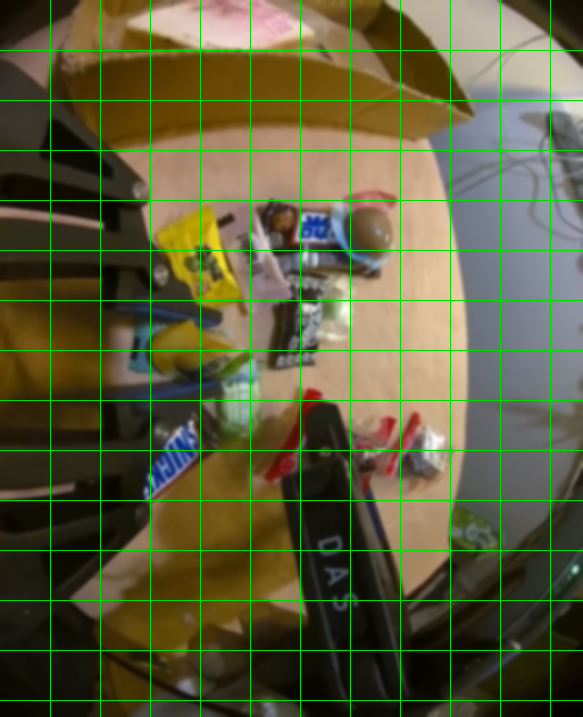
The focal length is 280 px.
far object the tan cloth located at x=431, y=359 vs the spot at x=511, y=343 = the spot at x=511, y=343
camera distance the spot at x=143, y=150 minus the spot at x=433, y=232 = -0.089 meters
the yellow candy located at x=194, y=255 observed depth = 0.109 meters
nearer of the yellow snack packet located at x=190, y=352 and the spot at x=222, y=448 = the yellow snack packet located at x=190, y=352
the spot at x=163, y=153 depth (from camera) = 0.097 meters
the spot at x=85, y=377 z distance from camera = 0.100 meters
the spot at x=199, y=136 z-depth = 0.103 meters
